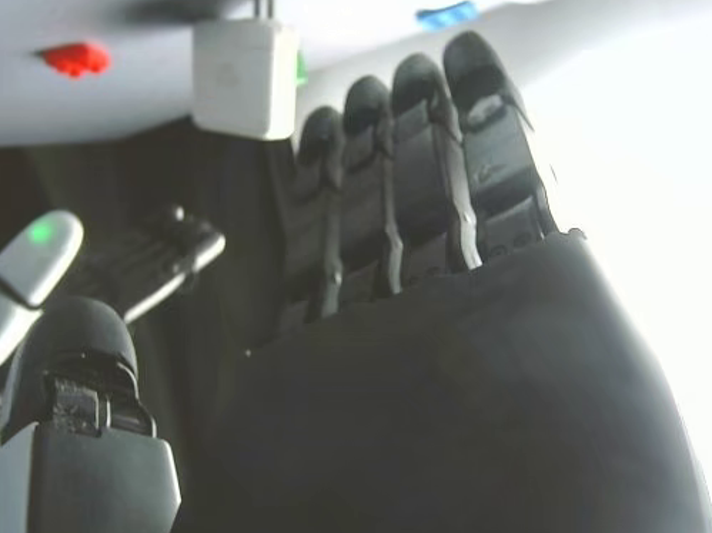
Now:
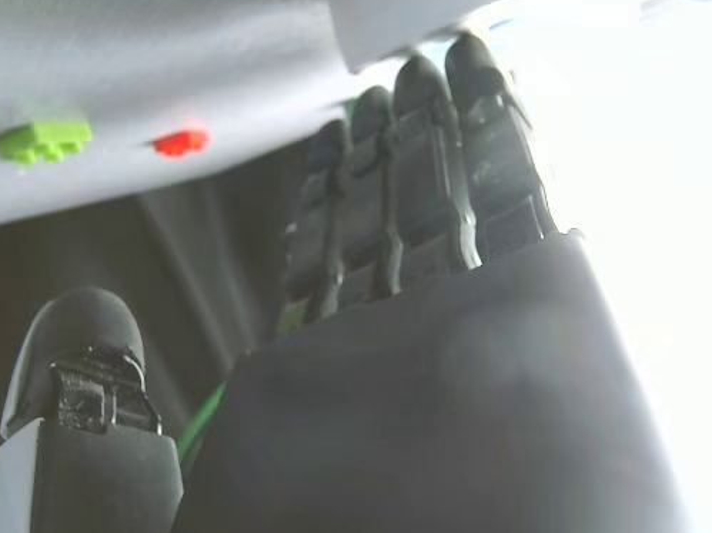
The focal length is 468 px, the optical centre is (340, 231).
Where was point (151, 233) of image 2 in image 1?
[36, 192]
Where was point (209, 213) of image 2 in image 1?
[106, 178]
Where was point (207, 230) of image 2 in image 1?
[102, 196]
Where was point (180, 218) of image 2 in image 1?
[72, 180]
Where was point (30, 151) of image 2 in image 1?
out of view
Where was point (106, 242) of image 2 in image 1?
out of view
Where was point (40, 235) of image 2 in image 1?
out of view
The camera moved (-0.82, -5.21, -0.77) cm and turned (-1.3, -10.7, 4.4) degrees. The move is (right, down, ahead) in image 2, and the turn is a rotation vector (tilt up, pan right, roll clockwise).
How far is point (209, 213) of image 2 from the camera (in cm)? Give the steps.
Same point in image 1: (106, 178)
Lens distortion: small
With the camera's turn undone = (106, 178) rotated by (1.3, 10.7, -4.4) degrees = (203, 185)
Disparity in y = 185 - 213 = -28 px
Pixels from centre = 185 - 231 = -46 px
Depth = (focal length × move down - pixels from centre × move ahead) / disparity = (468 × (-5.21) - (-46) × (-0.77)) / (-28) = (-2438.28 - 35.42) / (-28) = -2473.7 / (-28) = 88.3 cm
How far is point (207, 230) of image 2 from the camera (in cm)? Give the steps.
Same point in image 1: (102, 196)
Lens distortion: small
With the camera's turn undone = (102, 196) rotated by (1.3, 10.7, -4.4) degrees = (201, 202)
Disparity in y = 202 - 230 = -28 px
Pixels from centre = 202 - 231 = -29 px
Depth = (focal length × move down - pixels from centre × move ahead) / disparity = (468 × (-5.21) - (-29) × (-0.77)) / (-28) = (-2438.28 - 22.33) / (-28) = -2460.61 / (-28) = 87.9 cm
